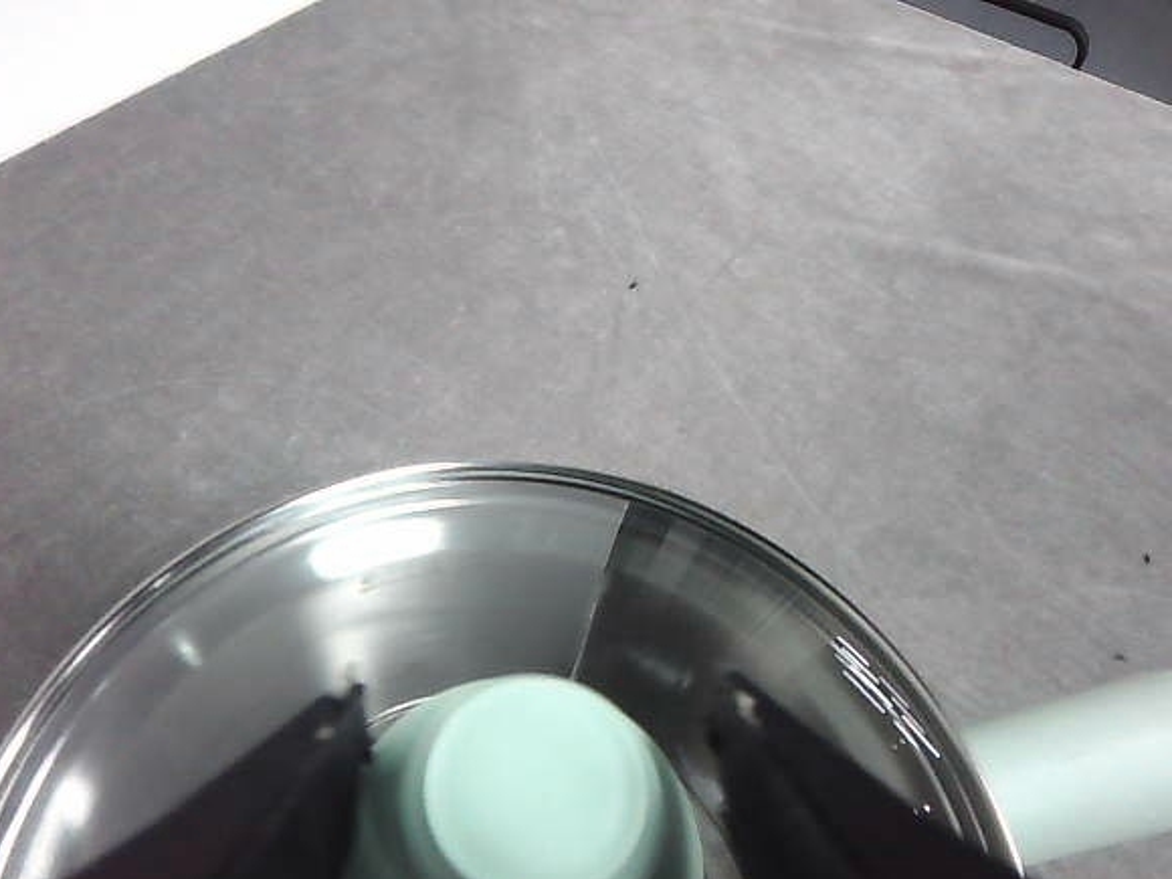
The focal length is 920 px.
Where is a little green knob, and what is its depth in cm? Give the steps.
Pixel: (536, 811)
Edges: (356, 822), (698, 822)
Size in pixels = 698 - 356 = 342 px
Real size ~ 4.2 cm
Distance = focal length * real size / size in pixels = 920 * 4.2 / 342 = 11.3 cm
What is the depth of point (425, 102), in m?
0.511
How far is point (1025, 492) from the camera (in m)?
0.381
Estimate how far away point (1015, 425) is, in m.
0.403
